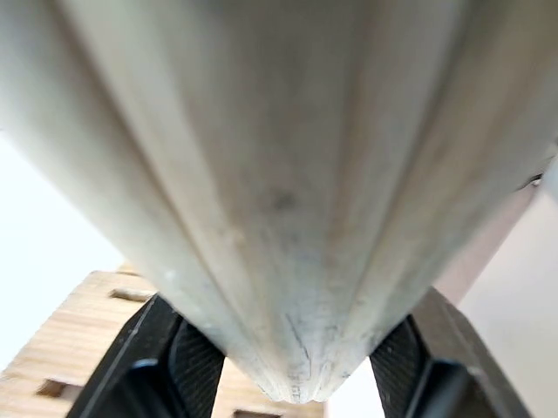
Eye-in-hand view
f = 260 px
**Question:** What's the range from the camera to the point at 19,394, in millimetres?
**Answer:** approximately 197 millimetres

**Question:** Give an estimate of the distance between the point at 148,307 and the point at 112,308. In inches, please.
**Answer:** approximately 10 inches

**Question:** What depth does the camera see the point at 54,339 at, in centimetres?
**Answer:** approximately 23 centimetres

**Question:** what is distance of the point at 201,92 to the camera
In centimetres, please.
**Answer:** approximately 3 centimetres

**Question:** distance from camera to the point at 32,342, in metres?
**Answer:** approximately 0.22 metres

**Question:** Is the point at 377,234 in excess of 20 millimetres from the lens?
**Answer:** yes

